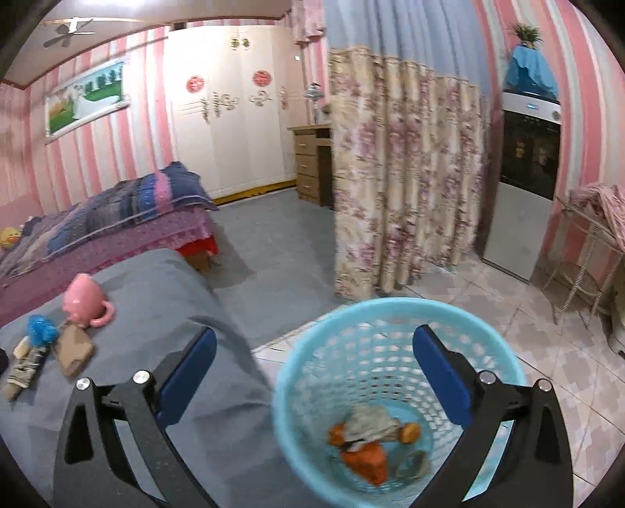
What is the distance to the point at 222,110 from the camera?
206.6cm

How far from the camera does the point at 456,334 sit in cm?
24.9

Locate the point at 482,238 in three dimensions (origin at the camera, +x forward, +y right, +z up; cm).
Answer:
(128.7, 110.2, 11.6)

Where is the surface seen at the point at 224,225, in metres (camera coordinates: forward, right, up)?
(1.933, -0.747, 0.263)

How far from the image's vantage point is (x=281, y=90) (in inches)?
90.31

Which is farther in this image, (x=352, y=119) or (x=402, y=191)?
(x=402, y=191)

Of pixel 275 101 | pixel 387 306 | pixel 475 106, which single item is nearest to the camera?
pixel 387 306

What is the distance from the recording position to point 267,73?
2116 millimetres

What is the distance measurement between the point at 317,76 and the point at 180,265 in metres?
2.777

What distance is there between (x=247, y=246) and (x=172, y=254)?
3.707ft

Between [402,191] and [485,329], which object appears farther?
[402,191]

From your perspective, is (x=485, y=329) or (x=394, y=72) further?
(x=394, y=72)

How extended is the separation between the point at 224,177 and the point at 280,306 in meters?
1.918

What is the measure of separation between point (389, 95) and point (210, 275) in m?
1.231

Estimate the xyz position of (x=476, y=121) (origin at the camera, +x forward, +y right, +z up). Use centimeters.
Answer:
(78.6, 75.0, 62.1)

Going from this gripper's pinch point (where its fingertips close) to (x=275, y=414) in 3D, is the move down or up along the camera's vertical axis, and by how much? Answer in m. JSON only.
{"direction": "down", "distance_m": 0.095}

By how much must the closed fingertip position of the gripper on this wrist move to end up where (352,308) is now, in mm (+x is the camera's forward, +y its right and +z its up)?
(149, 46, -25)

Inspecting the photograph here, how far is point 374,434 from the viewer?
0.270 metres

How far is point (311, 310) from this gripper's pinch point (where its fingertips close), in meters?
0.899

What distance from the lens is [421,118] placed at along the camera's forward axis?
68.6cm

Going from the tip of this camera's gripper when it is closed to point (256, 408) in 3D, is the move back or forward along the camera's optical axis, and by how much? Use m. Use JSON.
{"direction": "forward", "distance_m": 0.059}

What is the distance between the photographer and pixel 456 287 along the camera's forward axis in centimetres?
103.1

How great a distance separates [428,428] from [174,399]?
41.6 centimetres

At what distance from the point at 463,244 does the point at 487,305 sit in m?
0.341

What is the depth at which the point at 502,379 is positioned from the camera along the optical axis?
17.2cm

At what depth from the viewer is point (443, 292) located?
101.6cm

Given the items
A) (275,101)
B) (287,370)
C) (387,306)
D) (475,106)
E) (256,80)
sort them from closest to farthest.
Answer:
(287,370) < (387,306) < (475,106) < (256,80) < (275,101)
